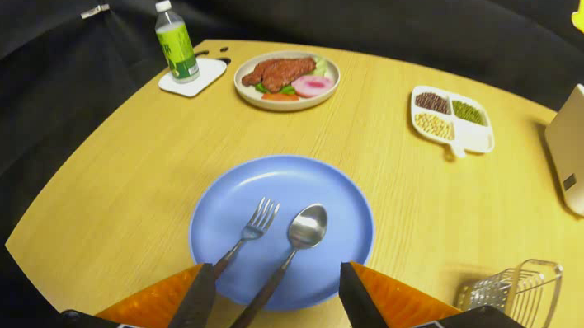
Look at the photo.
### Depth reading at the spot at 106,245?
The spot at 106,245 has a depth from the camera of 11.5 inches.

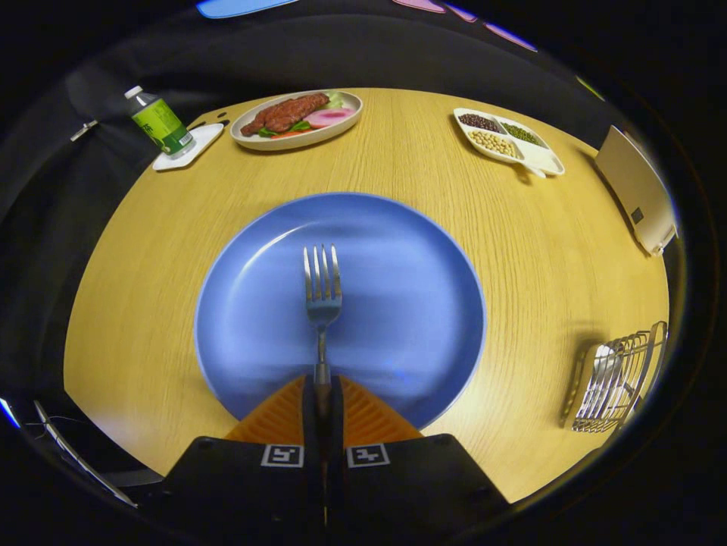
### Depth reading at the spot at 452,291?
The spot at 452,291 has a depth from the camera of 6.7 inches.

